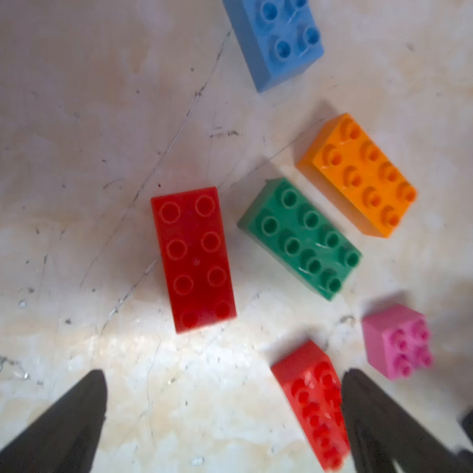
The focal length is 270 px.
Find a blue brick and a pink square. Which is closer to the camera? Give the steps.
Blue brick: pixel (274, 41), depth ≈ 12.4 cm
Pink square: pixel (397, 340), depth ≈ 15.6 cm
Depths: 12.4 < 15.6
Closer to the camera: blue brick
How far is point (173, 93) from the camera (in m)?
0.135
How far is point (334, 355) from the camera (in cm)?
17.3
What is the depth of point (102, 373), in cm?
9.3
